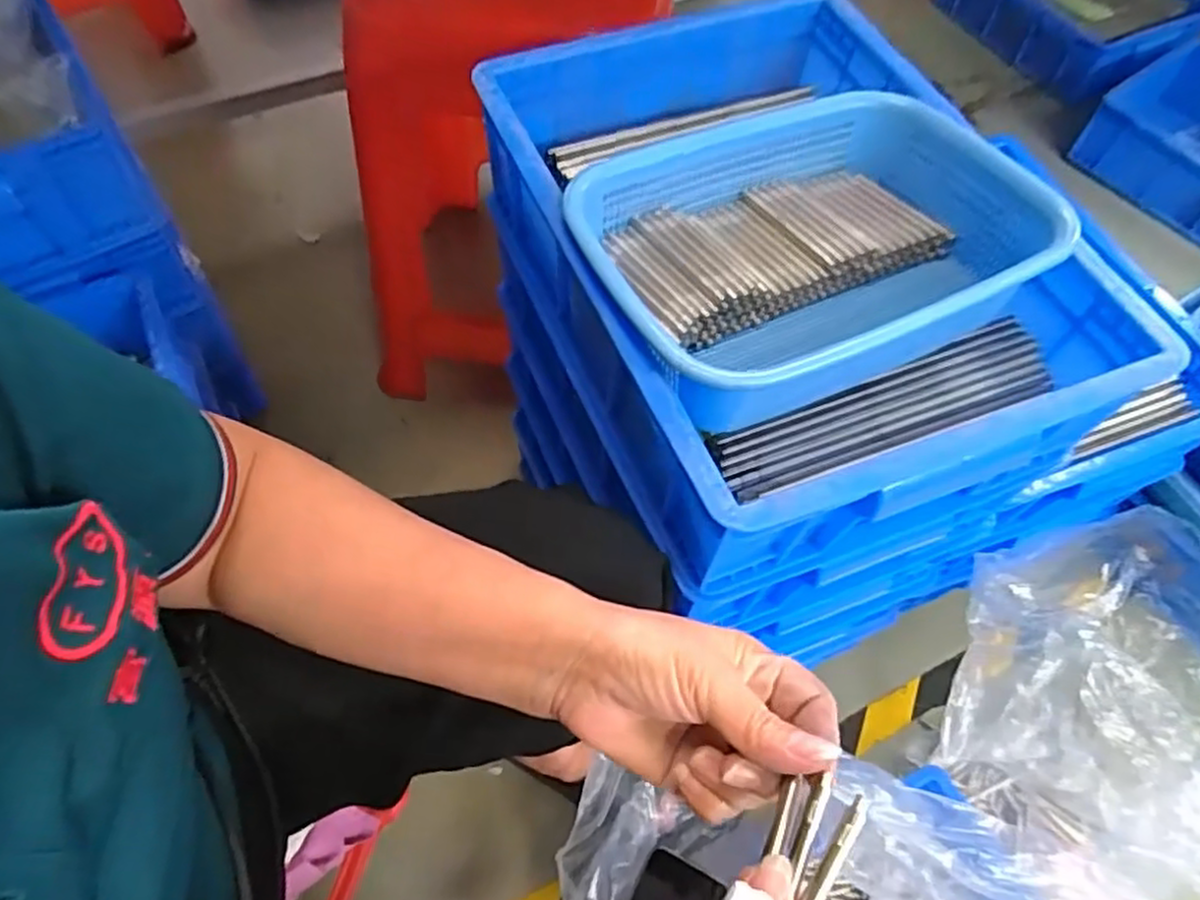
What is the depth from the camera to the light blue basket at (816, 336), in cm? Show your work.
Edge pixels: (634, 330), (1026, 171)
Physical size parallel to the image plane: about 27.8 cm
Size in pixels = sqrt((1026 - 634)^2 + (330 - 171)^2) = 423 px
Focal length: about 720 px
Distance = focal length * physical size / size in pixels = 720 * 27.8 / 423 = 47.3 cm
